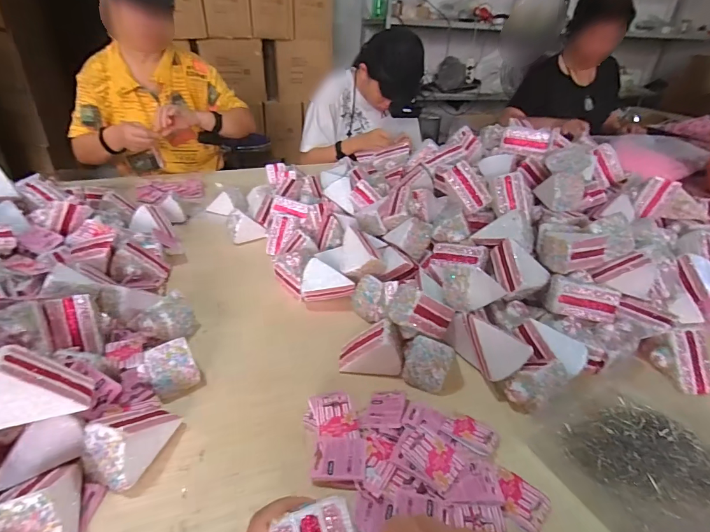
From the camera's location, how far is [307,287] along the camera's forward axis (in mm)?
646

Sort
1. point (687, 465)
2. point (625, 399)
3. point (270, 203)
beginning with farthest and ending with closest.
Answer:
point (270, 203) → point (625, 399) → point (687, 465)

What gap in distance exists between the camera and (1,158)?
216.0cm

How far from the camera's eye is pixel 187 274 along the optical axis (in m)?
0.73

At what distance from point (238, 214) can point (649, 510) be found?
781 millimetres

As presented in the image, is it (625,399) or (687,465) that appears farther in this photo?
(625,399)

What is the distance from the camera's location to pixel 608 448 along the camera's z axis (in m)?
0.45

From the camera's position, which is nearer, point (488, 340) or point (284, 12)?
point (488, 340)

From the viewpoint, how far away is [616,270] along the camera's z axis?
62.6 cm

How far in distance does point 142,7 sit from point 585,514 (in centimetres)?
142.1

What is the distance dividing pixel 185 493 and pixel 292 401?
0.15m

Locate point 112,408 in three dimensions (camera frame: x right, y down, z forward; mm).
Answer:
(-288, 170, 463)

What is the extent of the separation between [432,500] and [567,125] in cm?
154.5

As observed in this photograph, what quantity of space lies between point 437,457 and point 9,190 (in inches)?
34.16

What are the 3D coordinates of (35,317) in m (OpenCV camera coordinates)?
(-0.397, 0.065, 0.485)

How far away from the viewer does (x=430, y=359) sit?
0.51m

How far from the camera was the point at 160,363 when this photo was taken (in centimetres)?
48.0

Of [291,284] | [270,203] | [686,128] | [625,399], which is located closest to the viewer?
[625,399]

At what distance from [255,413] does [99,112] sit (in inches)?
45.05

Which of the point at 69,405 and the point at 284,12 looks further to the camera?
the point at 284,12

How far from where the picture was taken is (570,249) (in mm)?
583

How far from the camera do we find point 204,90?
1.27m

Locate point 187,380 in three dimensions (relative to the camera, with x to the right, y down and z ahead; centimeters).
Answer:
(-21.5, 14.7, 50.0)
